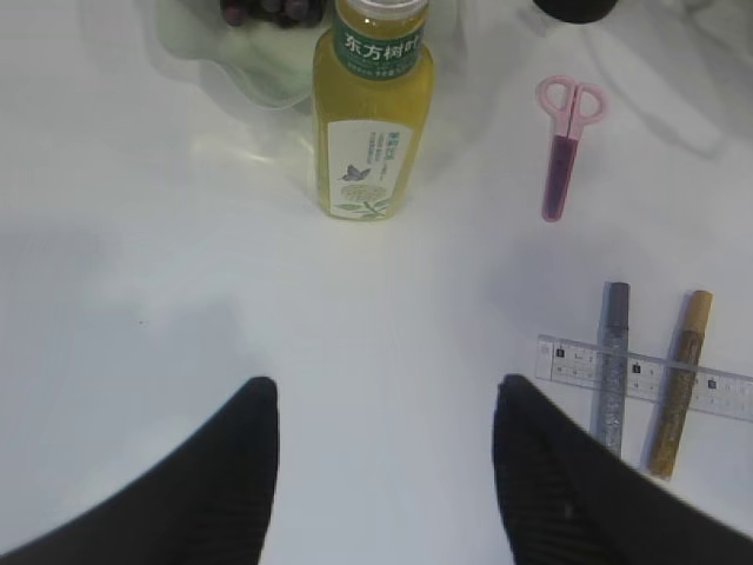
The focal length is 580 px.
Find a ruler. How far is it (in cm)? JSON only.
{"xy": [566, 361], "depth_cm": 38.3}
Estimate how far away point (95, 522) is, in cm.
6.9
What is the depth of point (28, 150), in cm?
39.8
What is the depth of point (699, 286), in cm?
41.1
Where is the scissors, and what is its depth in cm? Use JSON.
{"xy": [571, 120], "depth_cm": 44.6}
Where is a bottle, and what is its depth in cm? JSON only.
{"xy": [372, 61], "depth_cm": 26.0}
